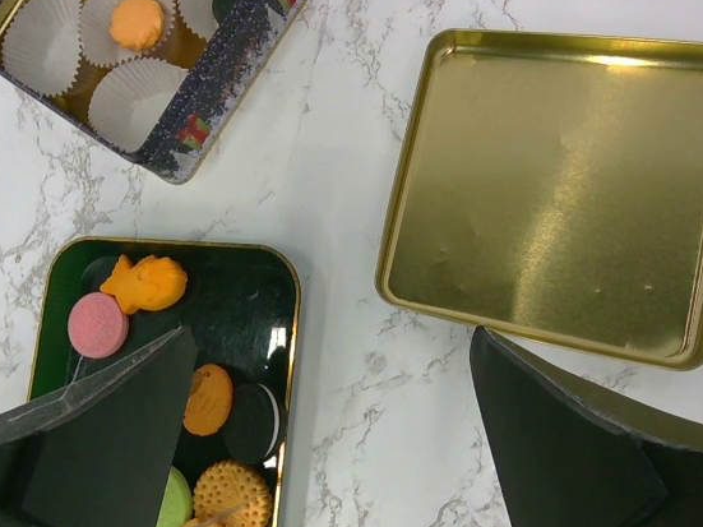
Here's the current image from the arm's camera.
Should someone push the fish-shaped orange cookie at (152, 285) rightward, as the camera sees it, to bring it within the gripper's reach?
Yes.

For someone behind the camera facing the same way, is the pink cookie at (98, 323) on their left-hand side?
Yes.

